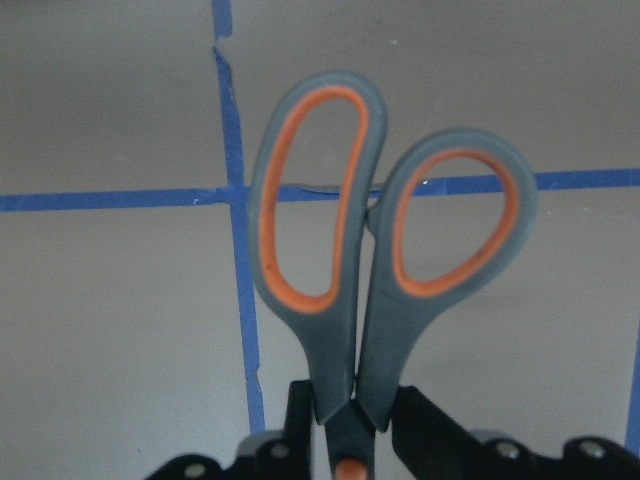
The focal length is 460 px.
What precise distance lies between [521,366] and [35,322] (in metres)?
0.30

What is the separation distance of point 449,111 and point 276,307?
16.6 centimetres

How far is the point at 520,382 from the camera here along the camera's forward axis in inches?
11.26

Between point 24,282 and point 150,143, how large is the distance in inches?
4.68

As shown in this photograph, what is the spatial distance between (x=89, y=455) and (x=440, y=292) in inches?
11.25

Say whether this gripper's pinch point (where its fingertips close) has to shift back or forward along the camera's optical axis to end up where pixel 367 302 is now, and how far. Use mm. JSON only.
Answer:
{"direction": "back", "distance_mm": 22}

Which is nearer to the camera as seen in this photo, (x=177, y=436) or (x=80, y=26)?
(x=80, y=26)

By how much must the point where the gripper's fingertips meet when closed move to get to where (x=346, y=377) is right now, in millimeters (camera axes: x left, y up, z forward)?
(4, 16, -18)

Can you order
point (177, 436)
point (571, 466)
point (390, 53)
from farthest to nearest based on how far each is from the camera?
point (177, 436) > point (390, 53) > point (571, 466)

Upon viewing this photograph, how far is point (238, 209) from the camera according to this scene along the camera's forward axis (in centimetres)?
26.8

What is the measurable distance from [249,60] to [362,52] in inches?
2.39

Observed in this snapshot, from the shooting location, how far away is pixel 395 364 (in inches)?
5.55

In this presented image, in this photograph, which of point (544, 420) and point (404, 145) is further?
point (544, 420)

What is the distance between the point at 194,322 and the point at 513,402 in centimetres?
20.4

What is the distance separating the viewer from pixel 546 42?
24.3 cm

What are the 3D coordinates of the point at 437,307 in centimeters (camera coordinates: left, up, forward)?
(-3.4, -1.9, 13.8)

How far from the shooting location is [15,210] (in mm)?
273

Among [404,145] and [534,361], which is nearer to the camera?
[404,145]

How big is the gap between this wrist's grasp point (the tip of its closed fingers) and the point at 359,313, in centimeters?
12.9

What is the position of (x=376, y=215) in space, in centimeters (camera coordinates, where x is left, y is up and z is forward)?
(-1.6, 0.8, 13.3)

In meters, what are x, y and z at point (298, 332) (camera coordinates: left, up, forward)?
(0.007, -0.028, 0.141)

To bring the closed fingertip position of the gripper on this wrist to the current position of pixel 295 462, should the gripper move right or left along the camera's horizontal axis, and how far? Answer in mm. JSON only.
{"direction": "left", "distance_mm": 18}

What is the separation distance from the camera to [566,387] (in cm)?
28.6

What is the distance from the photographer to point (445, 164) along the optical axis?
25.9 centimetres

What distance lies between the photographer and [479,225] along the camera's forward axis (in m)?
0.27

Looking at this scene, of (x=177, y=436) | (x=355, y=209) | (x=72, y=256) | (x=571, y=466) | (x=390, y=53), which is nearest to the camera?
(x=571, y=466)

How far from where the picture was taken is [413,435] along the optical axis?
0.13m
